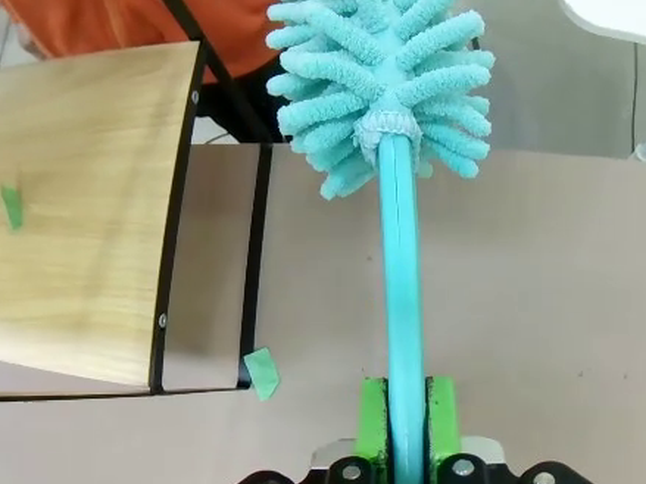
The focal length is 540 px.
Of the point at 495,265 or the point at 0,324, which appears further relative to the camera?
the point at 495,265

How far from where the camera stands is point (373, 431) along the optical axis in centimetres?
11.9

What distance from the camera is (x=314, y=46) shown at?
0.503ft

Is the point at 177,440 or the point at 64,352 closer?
the point at 64,352

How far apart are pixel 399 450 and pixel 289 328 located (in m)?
0.311

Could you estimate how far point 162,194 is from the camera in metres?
0.295

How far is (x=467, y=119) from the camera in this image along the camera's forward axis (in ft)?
0.493

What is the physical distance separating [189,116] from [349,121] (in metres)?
0.184

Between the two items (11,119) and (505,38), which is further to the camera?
(505,38)

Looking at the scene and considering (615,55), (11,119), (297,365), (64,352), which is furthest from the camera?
(615,55)

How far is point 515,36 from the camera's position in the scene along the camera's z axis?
1.323m

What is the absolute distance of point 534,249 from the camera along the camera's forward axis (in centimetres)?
39.3

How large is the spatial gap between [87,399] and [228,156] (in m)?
0.266

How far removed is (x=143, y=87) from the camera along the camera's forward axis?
0.317m

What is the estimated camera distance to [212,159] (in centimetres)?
48.6

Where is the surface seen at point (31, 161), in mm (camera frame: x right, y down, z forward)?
(-202, -56, 332)

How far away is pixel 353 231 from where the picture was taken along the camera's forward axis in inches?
17.11

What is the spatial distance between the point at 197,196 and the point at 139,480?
0.866 feet

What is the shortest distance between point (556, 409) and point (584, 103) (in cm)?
111.5

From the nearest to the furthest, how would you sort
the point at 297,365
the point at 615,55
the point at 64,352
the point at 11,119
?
the point at 64,352, the point at 11,119, the point at 297,365, the point at 615,55

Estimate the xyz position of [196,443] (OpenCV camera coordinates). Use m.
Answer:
(-0.110, 0.170, 0.427)

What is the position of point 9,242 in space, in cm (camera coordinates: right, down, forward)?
(-21.3, -0.1, 32.2)

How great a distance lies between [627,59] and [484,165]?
114.8 cm
